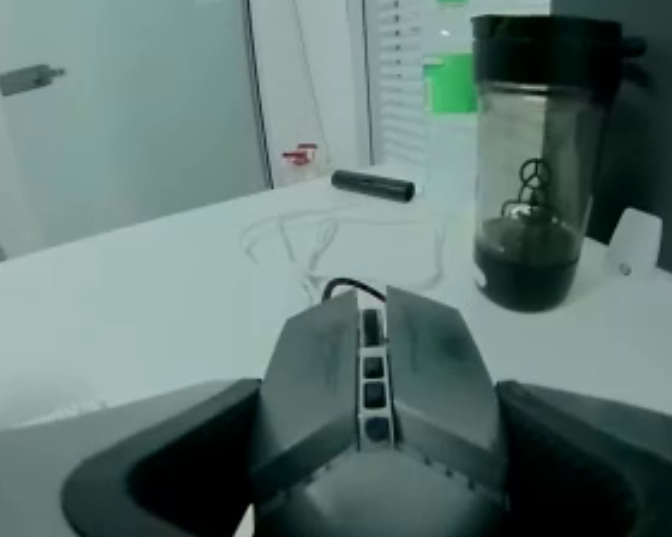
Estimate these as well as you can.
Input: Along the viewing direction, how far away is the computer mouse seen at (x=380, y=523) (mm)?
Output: 86
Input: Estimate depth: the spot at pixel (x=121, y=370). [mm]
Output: 235
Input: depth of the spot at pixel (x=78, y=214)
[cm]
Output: 116.5
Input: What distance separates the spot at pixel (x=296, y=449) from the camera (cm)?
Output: 9.3
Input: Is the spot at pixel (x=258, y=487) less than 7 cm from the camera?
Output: nope
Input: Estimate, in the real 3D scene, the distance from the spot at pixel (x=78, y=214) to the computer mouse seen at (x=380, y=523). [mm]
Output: 1446
